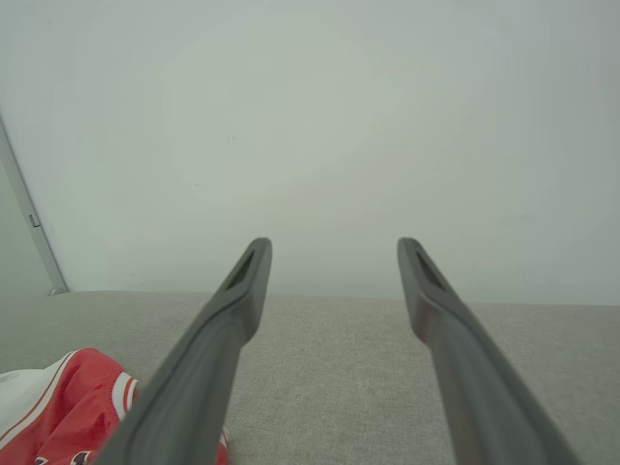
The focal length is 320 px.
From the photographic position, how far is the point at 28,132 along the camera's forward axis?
0.803m

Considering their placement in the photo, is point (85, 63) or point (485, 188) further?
point (85, 63)

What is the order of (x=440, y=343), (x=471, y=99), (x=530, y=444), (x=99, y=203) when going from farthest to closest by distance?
(x=99, y=203)
(x=471, y=99)
(x=440, y=343)
(x=530, y=444)

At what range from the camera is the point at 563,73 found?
450 millimetres

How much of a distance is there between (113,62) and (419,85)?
0.630 metres

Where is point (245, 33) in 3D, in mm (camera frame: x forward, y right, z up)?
(574, -117, 365)

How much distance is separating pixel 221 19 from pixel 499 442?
2.324 feet

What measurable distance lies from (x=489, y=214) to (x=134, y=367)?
58.4cm

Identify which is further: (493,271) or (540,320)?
(493,271)

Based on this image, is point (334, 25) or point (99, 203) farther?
point (99, 203)

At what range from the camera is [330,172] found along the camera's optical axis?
0.609 metres

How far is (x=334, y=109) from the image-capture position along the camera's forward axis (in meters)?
0.570

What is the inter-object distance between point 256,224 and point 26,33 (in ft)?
2.255

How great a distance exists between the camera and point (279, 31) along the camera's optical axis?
0.556 metres

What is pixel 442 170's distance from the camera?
0.547m

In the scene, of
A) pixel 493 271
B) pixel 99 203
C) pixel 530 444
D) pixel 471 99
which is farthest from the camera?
pixel 99 203

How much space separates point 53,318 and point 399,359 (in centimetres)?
54.2

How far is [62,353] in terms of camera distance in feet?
1.349

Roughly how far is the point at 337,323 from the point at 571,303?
477mm

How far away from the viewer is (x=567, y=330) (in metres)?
0.343

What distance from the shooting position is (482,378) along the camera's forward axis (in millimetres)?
62

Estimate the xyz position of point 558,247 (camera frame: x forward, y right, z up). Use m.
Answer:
(0.528, 0.446, -0.026)

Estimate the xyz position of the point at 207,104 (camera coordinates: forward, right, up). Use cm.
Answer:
(64.0, -20.4, 25.6)
